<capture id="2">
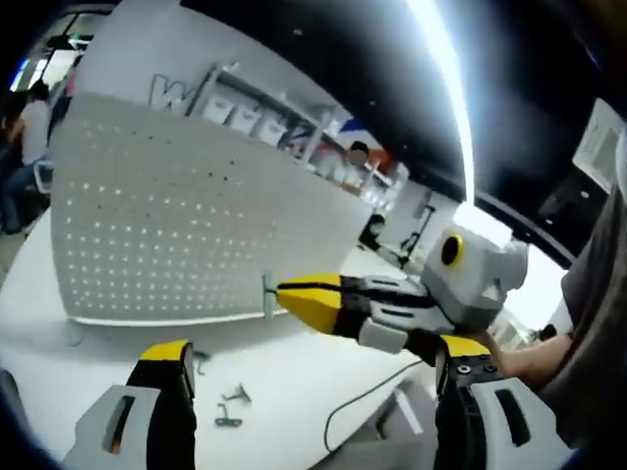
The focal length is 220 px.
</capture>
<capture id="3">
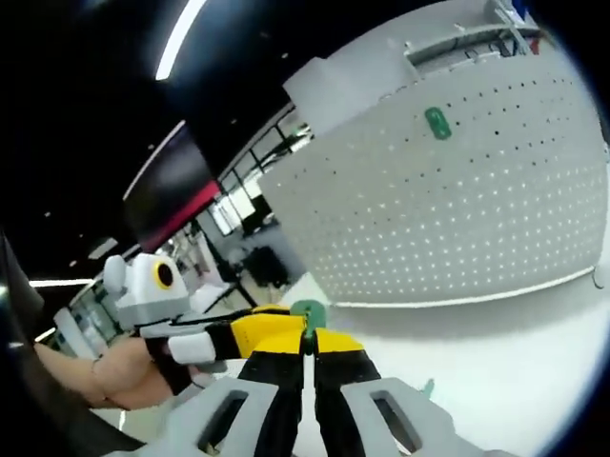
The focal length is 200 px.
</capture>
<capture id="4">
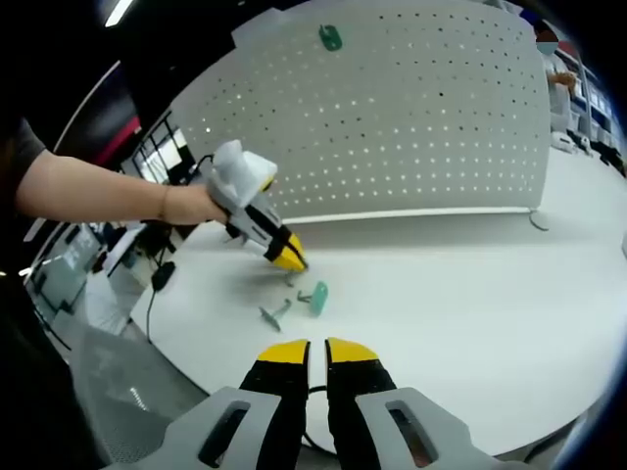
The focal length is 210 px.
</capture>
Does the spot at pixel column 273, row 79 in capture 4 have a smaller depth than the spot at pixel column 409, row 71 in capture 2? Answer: yes
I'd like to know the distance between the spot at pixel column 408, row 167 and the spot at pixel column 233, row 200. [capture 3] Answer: approximately 562.7 cm
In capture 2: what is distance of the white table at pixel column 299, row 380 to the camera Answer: approximately 37.9 cm
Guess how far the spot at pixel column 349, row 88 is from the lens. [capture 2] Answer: approximately 275.7 cm
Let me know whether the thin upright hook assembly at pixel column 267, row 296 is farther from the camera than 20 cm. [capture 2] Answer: no
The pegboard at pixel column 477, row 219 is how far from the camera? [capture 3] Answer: approximately 21.6 cm
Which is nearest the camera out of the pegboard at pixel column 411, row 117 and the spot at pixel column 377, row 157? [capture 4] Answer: the pegboard at pixel column 411, row 117
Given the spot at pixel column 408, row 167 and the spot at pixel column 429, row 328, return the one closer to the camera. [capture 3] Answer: the spot at pixel column 408, row 167
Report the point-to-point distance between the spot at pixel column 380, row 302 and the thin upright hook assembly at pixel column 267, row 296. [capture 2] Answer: approximately 8.8 cm
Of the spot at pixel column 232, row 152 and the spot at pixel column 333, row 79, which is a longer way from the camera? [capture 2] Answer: the spot at pixel column 333, row 79
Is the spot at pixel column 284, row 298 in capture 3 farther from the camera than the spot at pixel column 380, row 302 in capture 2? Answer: yes
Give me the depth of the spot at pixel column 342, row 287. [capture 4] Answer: approximately 27.6 cm
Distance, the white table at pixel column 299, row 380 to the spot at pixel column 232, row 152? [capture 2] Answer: approximately 44.4 cm
